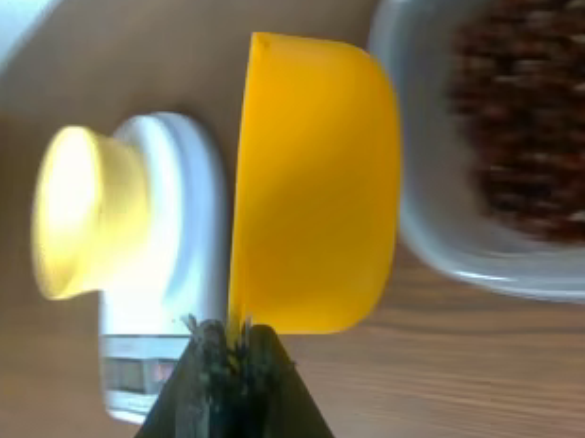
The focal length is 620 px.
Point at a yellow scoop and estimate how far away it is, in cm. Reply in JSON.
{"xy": [317, 159], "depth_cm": 11.2}
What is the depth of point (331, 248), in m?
0.109
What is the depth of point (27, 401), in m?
0.683
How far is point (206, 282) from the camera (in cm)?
38.6
